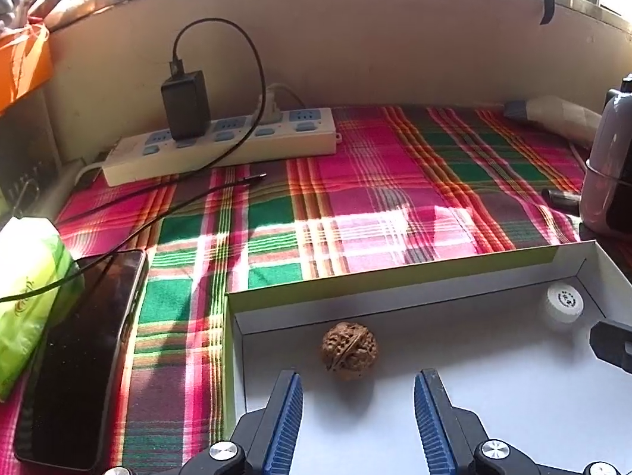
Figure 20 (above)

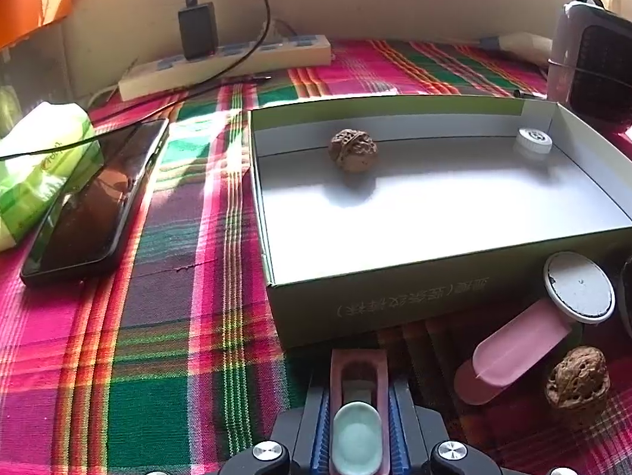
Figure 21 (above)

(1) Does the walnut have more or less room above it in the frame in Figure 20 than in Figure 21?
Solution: more
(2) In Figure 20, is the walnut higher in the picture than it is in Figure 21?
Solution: no
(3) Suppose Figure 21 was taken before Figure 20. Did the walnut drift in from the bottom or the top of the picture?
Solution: the top
